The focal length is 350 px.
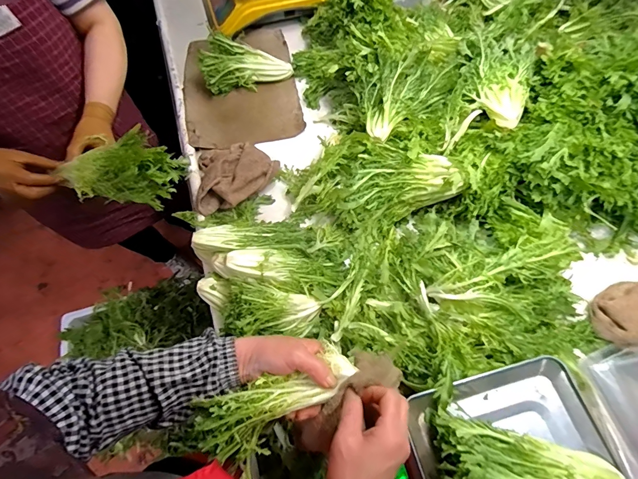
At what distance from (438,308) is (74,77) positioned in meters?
0.80

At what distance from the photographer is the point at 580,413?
0.45 m

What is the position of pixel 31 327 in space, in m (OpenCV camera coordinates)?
(-1.219, 0.373, 1.466)

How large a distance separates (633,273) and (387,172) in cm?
50.4

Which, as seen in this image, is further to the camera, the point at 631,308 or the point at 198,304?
the point at 198,304

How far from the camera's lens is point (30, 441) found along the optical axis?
24.1 centimetres

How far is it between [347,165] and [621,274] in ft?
1.84

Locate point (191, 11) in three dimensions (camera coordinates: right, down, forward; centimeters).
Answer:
(-38.8, -69.4, 105.1)

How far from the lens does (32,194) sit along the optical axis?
0.55 metres

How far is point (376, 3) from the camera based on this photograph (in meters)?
0.80

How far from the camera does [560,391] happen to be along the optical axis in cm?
46.4

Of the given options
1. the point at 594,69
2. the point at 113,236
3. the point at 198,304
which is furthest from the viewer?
the point at 198,304

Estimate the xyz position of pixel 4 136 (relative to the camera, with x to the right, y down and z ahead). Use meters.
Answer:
(-0.591, -0.194, 0.648)

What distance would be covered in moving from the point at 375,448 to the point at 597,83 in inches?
29.27

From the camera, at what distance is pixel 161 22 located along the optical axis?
3.166ft

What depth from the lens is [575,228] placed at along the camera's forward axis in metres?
0.66

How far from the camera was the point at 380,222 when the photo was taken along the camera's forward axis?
683 mm

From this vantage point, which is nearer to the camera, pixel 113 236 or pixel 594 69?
pixel 594 69

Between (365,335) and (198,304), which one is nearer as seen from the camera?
(365,335)

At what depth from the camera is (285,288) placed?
59.1 cm

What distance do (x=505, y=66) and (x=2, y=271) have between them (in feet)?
6.70

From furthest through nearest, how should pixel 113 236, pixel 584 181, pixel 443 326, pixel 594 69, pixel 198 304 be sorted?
pixel 198 304 → pixel 113 236 → pixel 594 69 → pixel 584 181 → pixel 443 326

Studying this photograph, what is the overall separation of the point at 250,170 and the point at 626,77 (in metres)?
0.71
